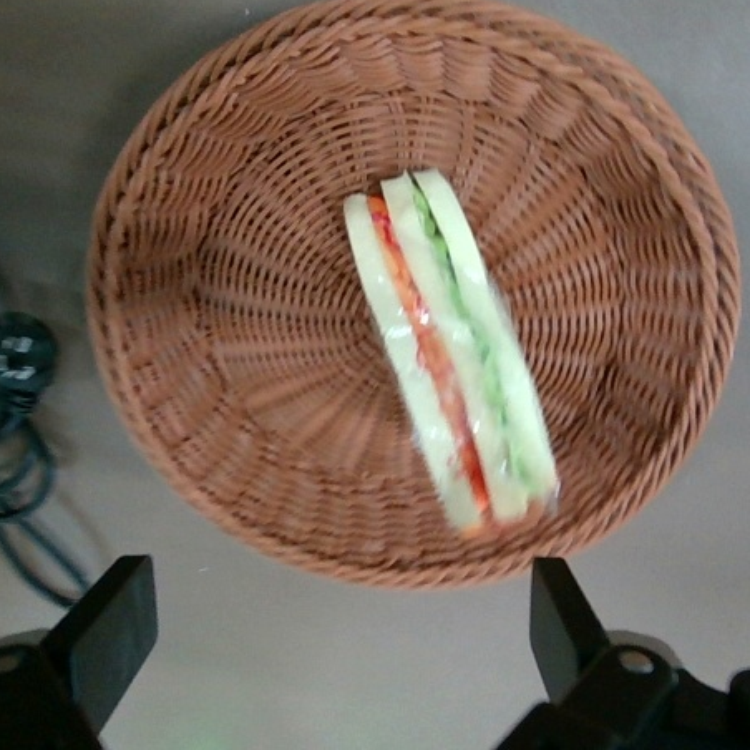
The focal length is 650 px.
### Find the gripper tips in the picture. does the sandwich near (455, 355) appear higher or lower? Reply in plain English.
The sandwich near (455, 355) is higher in the picture.

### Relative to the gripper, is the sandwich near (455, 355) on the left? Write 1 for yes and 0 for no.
0

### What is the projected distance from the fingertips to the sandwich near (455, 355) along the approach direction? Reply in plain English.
In the gripper's forward direction, the gap from the tips to the sandwich near (455, 355) measures 99mm.

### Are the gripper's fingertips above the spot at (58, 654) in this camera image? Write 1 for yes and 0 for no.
1.

